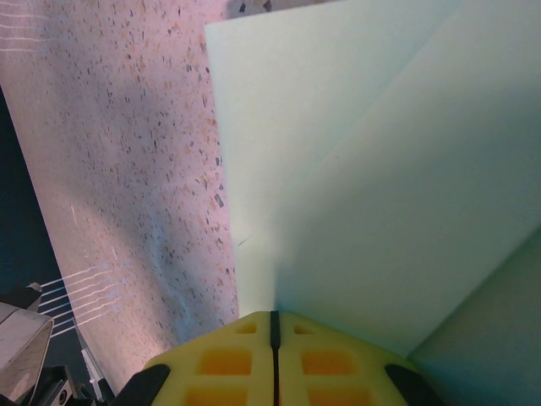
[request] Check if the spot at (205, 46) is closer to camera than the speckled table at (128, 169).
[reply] Yes.
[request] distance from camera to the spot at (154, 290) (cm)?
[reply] 18.5
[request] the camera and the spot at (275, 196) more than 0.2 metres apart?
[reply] No.
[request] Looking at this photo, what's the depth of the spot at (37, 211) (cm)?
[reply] 58.7
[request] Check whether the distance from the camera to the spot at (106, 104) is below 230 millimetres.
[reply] Yes.
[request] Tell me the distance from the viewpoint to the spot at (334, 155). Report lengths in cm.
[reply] 6.5
